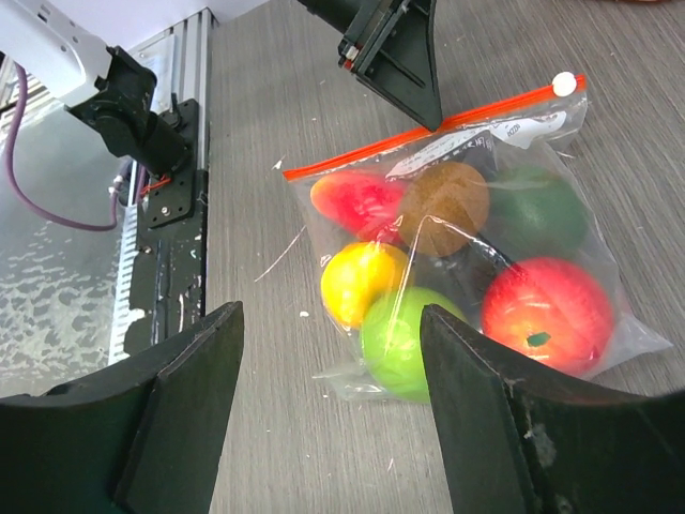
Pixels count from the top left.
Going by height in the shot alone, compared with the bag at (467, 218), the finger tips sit lower.
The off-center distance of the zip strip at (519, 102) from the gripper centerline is 14.7 cm to the right.
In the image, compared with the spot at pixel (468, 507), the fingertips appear higher.
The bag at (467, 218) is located 17.7 cm from the end effector's fingertips.
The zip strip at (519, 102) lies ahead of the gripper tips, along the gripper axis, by 22.7 cm.
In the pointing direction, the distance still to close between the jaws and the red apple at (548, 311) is 5.6 cm.
